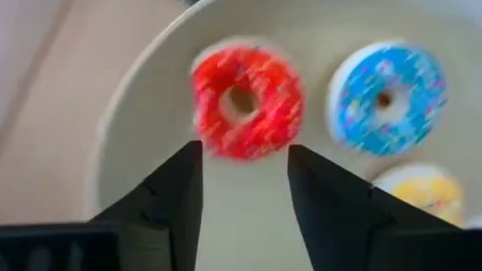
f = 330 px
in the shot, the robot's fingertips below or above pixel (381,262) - above
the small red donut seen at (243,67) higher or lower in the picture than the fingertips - higher
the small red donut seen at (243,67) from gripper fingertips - 0.035 m
